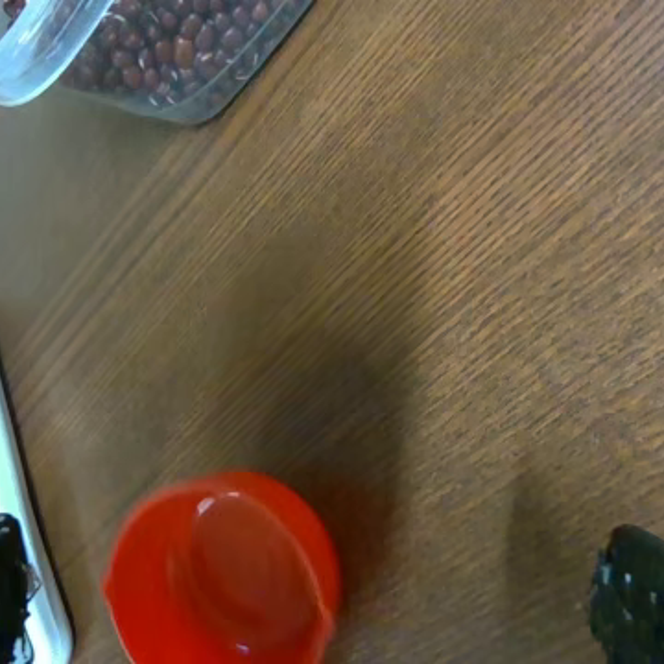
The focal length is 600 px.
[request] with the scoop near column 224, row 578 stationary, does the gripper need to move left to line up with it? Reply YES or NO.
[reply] YES
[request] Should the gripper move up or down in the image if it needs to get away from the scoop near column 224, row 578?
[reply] Up
